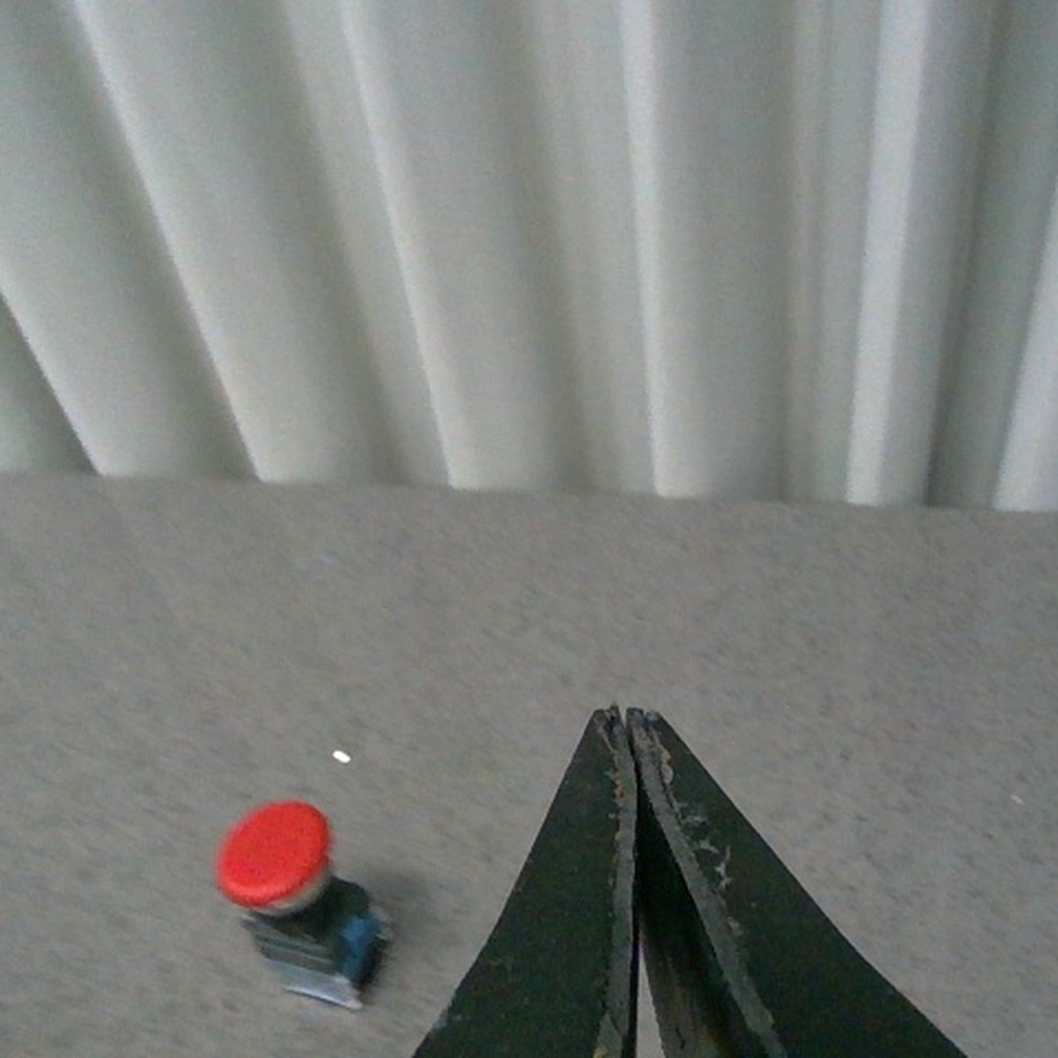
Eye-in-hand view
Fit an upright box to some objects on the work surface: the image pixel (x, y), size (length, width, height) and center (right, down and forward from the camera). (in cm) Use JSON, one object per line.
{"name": "small jar with red lid", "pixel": [322, 933], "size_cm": [3.5, 3.4, 8.0], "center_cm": [-7.6, 13.7, 30.4]}

